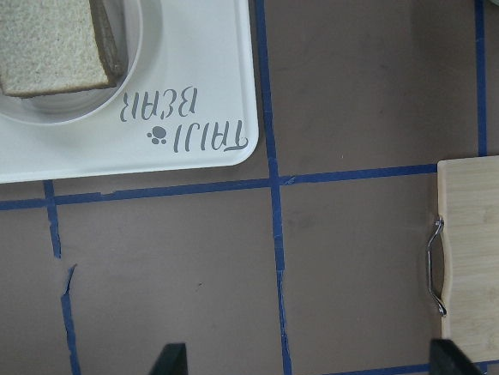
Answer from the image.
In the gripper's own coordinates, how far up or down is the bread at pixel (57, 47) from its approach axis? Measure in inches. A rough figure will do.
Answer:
Move 7 in up.
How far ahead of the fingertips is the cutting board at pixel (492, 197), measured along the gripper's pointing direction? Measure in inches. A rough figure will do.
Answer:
Close to 11 in.
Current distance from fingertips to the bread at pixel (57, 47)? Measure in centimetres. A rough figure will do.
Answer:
Around 37 cm to the bread at pixel (57, 47).
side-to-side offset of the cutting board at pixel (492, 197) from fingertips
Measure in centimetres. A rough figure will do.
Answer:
Should be 23 cm right.
